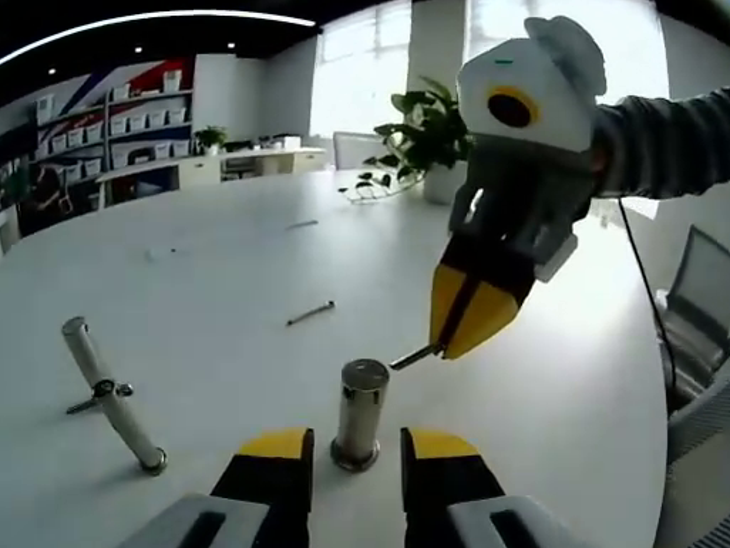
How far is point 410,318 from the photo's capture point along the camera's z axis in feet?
0.896

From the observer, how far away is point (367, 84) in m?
3.230

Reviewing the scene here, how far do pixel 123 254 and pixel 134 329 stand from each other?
0.236 meters

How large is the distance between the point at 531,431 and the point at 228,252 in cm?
39.0

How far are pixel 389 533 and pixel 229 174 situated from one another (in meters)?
4.471

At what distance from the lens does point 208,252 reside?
0.372m

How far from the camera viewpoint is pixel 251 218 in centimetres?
53.0

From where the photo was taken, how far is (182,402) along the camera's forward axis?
0.510 feet

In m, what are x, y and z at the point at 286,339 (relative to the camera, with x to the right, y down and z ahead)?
(-0.062, 0.052, 0.229)

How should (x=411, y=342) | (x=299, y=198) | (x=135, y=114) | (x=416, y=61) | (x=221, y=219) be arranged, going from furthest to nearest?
(x=135, y=114), (x=416, y=61), (x=299, y=198), (x=221, y=219), (x=411, y=342)

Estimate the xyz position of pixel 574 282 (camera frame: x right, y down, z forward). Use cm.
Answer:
(33.8, 0.7, 40.2)

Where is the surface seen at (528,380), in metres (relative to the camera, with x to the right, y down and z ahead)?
(0.131, 0.082, 0.203)

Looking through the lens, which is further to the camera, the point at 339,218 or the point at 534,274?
the point at 339,218

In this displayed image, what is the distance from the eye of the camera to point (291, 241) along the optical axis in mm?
428

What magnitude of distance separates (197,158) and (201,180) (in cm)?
21.3

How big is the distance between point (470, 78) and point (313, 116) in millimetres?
4634

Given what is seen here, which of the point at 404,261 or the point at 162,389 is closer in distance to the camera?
the point at 162,389

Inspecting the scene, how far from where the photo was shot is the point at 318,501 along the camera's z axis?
11.4 centimetres

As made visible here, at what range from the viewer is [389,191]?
0.859m

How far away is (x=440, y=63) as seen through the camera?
2215 millimetres

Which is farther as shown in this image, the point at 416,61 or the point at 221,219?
the point at 416,61

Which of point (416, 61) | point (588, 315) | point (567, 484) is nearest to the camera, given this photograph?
point (567, 484)

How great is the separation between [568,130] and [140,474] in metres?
0.283
